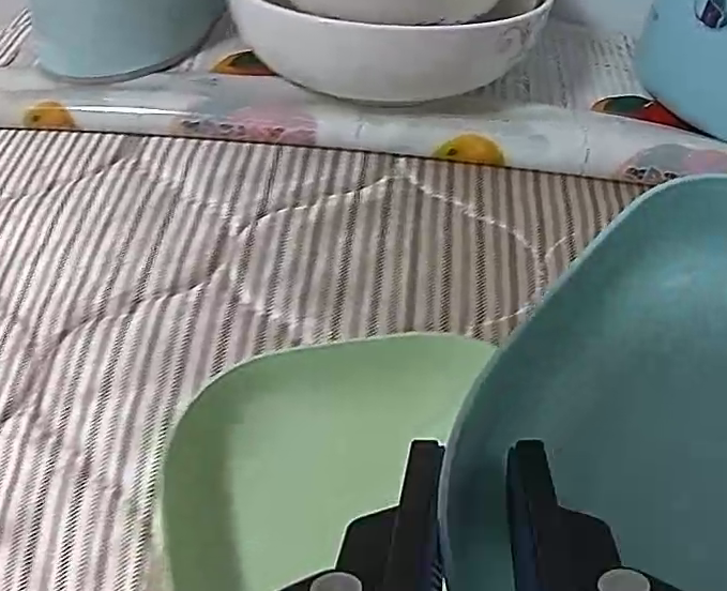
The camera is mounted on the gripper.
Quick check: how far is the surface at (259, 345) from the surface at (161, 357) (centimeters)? 4.4 centimeters
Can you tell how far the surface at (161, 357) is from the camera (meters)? 0.278 meters
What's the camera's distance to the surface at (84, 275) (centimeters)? 30.2 centimeters
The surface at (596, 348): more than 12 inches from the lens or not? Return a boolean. false
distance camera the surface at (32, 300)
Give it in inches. 11.6 inches
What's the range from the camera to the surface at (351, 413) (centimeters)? 24.2 centimeters
